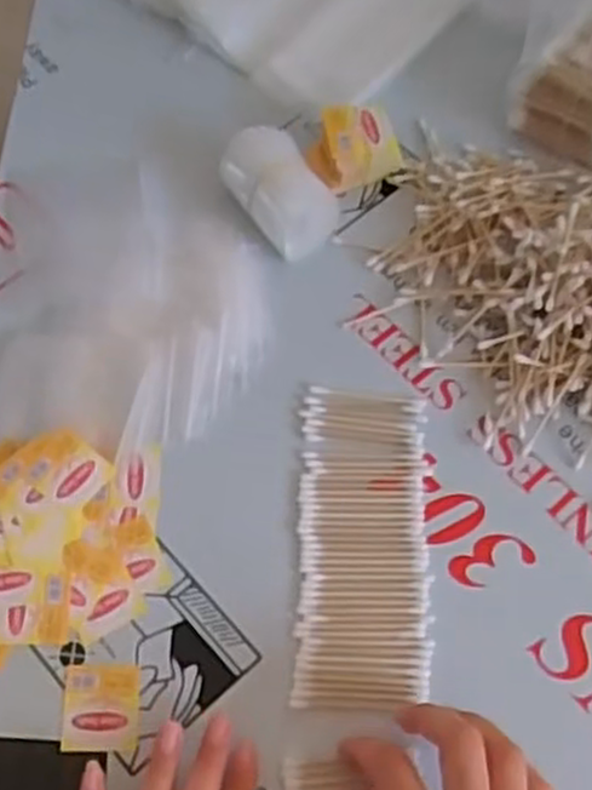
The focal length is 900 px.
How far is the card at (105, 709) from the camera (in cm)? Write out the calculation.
Edge pixels: (100, 664), (100, 752)
True span ≈ 4.6 cm
Span in the image = 752 - 664 = 88 px
Depth = focal length * true span / span in the image = 900 * 4.6 / 88 = 47.0 cm
